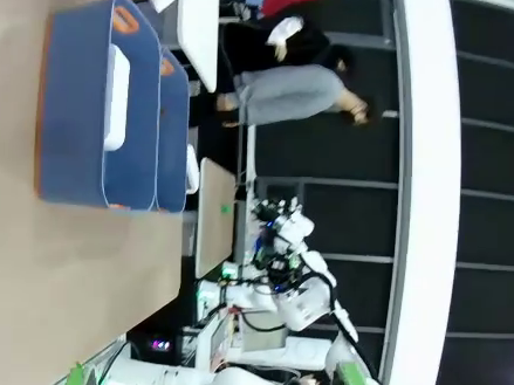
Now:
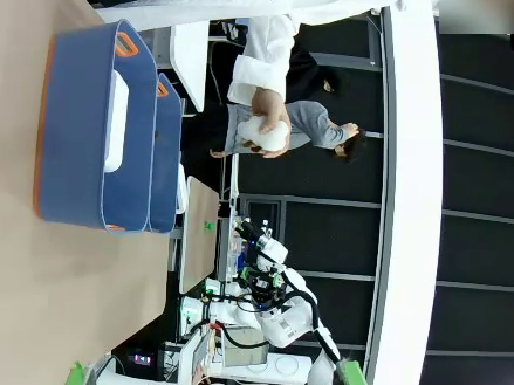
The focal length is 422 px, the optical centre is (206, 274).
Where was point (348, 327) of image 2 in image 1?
[368, 309]
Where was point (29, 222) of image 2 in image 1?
[31, 205]
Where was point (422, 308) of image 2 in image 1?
[441, 289]
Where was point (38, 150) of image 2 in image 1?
[37, 130]
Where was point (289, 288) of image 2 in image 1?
[306, 269]
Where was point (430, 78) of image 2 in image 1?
[445, 56]
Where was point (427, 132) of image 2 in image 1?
[444, 111]
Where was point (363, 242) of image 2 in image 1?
[382, 223]
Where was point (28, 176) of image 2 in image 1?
[27, 157]
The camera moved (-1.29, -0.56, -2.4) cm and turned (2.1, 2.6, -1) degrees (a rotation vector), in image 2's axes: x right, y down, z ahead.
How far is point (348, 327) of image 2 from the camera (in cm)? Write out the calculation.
Same point in image 1: (368, 309)
Lens distortion: too large to triangulate
Depth by eye: about 443.9 cm
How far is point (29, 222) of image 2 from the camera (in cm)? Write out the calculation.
Same point in image 1: (31, 205)
Lens distortion: too large to triangulate
Depth by eye: about 49.1 cm
